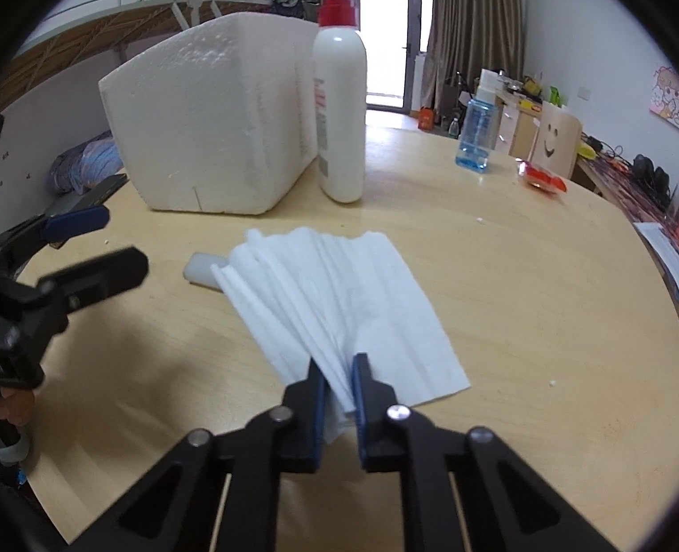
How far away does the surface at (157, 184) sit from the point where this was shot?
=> approx. 20.6 cm
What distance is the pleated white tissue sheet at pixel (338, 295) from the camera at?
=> approx. 14.0 cm
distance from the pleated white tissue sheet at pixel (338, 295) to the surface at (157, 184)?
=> approx. 20.8 cm
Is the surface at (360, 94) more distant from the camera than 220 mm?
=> no
